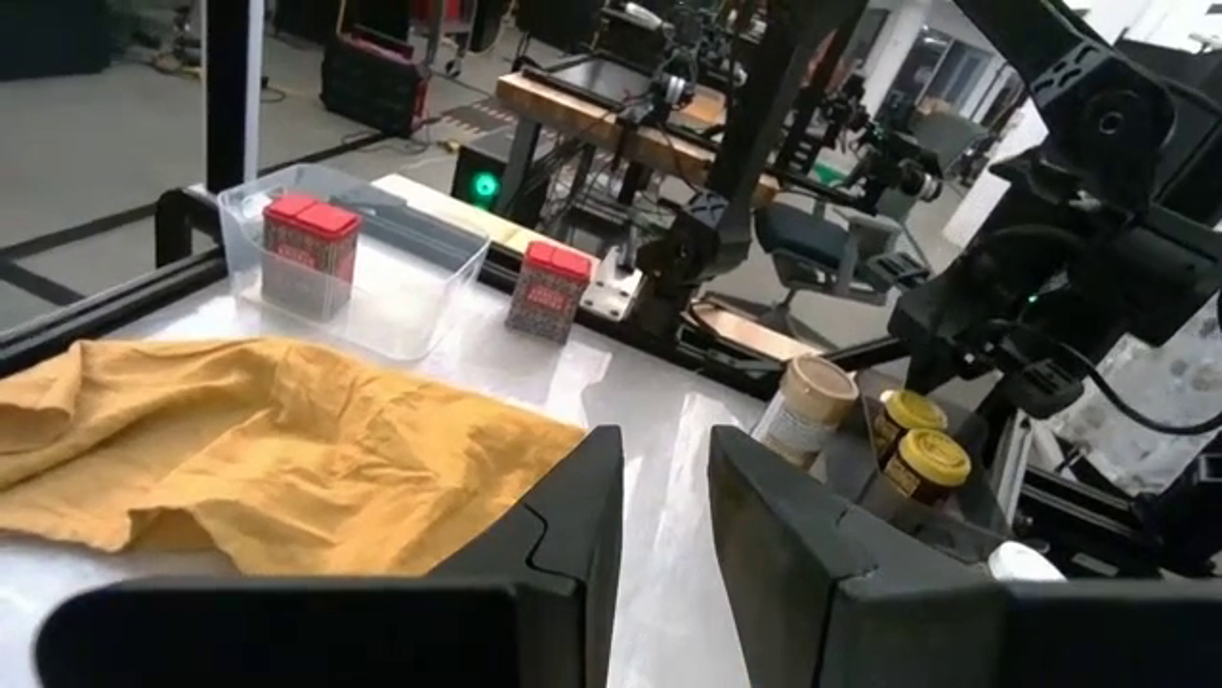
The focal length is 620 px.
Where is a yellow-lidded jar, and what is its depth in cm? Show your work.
Pixel: (905, 413)
Edge pixels: (872, 434), (933, 403)
Size in pixels = √((933 - 872)² + (434 - 403)²) = 68 px
Real size ≈ 5.7 cm
Depth = focal length · real size / size in pixels = 620 · 5.7 / 68 = 52.0 cm
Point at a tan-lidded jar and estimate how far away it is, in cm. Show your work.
Pixel: (812, 402)
Edge pixels: (779, 391), (836, 428)
Size in pixels = √((836 - 779)² + (428 - 391)²) = 68 px
Real size ≈ 5.3 cm
Depth = focal length · real size / size in pixels = 620 · 5.3 / 68 = 48.3 cm
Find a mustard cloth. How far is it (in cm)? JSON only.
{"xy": [264, 450], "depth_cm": 38.0}
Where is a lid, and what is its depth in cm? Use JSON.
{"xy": [930, 451], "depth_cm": 45.7}
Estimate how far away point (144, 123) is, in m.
2.57
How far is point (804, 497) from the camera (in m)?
0.08
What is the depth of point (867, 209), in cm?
174.7
